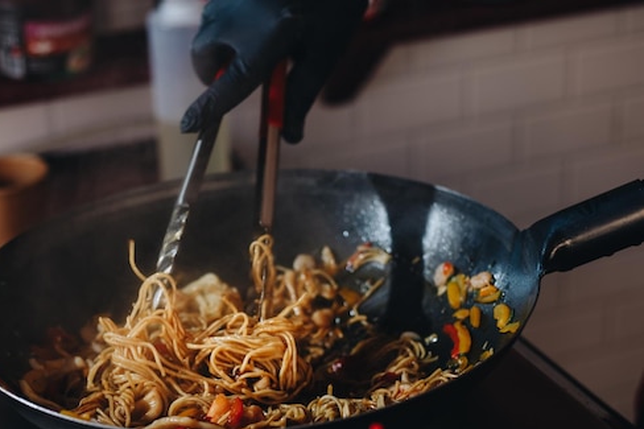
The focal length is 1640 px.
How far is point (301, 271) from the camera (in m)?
1.096
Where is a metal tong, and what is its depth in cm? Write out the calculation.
Position in the image: (201, 168)
Endpoints: (153, 305), (285, 65)
Apparent span = sqrt((285 - 153)^2 + (305 - 65)^2) = 274 px
Physical span ≈ 17.2 cm
Distance = focal length * physical span / apparent span = 1640 * 17.2 / 274 = 102.9 cm
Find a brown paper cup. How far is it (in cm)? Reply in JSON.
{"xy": [0, 199], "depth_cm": 123.0}
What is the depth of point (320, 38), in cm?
108.0
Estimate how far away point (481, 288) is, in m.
0.998
